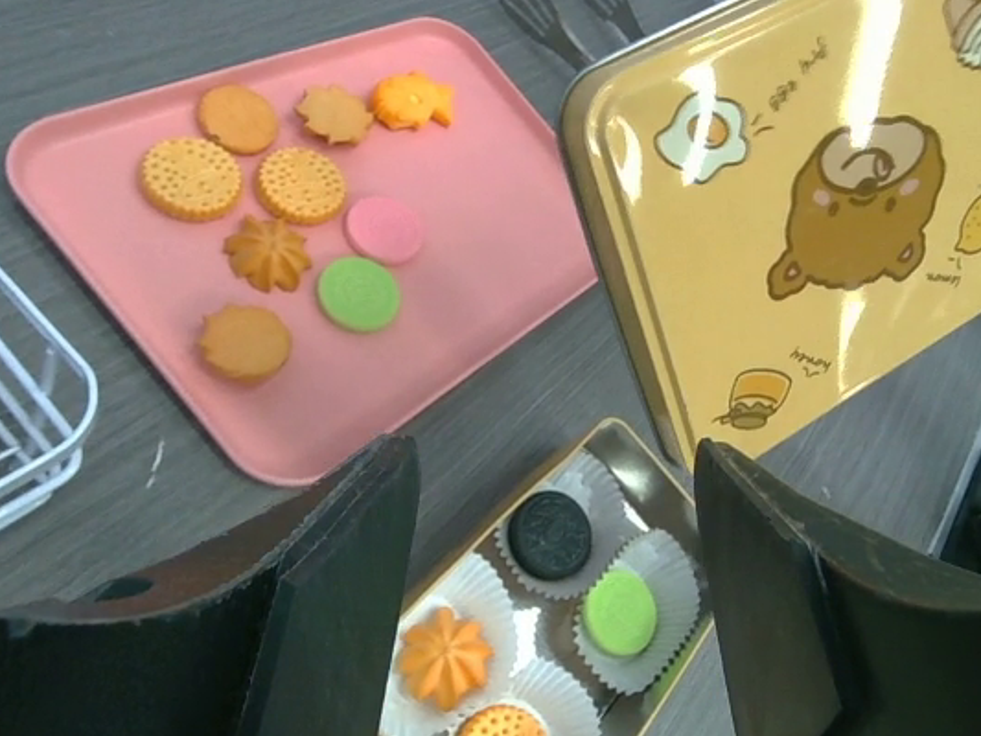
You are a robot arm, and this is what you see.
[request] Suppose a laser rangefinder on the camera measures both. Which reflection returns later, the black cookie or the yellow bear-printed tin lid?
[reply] the black cookie
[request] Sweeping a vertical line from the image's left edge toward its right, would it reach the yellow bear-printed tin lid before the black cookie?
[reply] no
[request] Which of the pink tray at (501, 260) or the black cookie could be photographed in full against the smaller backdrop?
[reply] the black cookie
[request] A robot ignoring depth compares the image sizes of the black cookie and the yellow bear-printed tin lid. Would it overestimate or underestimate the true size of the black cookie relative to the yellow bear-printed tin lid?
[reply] underestimate
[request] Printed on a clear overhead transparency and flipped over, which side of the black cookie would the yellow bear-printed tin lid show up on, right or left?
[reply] left
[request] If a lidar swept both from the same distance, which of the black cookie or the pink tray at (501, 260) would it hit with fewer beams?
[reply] the black cookie
